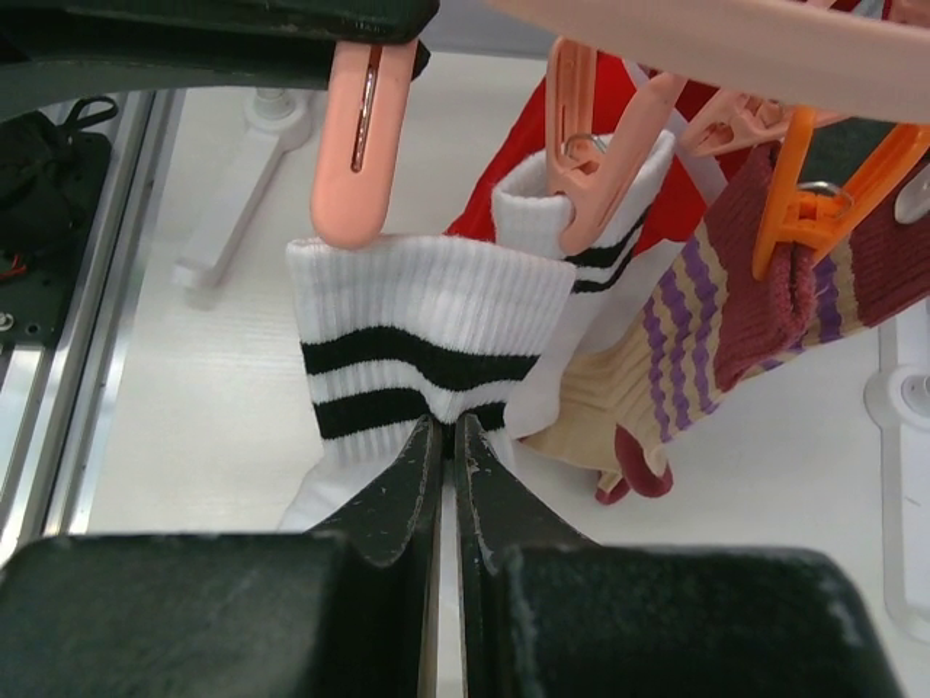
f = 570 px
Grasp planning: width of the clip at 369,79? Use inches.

0.6 in

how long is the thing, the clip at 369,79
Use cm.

3.9 cm

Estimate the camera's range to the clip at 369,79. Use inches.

4.3 in

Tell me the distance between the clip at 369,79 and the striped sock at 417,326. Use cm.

5.2 cm

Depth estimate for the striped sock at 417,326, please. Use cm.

13.1 cm

